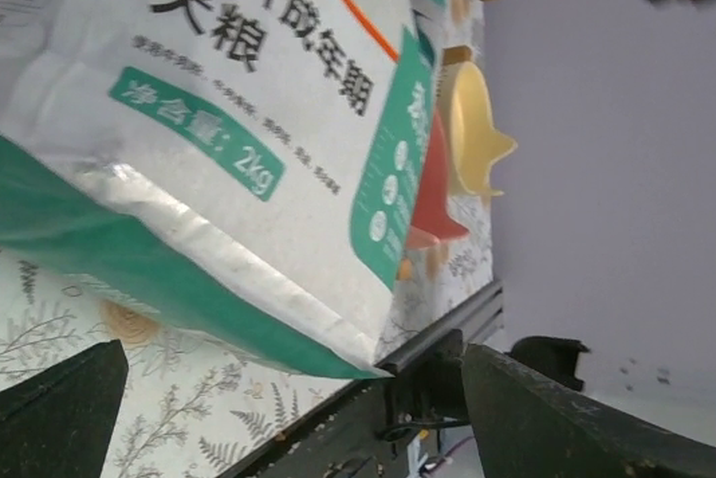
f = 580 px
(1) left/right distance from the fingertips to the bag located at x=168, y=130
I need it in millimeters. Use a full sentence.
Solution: In the left-right direction, the bag located at x=168, y=130 is displaced from the claw by 33mm to the left.
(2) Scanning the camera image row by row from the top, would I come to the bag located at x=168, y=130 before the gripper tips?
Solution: Yes.
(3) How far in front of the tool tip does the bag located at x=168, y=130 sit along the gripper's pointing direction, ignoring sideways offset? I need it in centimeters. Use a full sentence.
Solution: Looking down the gripper's axis, the fingertips are behind the bag located at x=168, y=130 by 4.9cm.
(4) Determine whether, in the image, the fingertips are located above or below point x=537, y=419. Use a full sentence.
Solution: In the image, the fingertips are above point x=537, y=419.
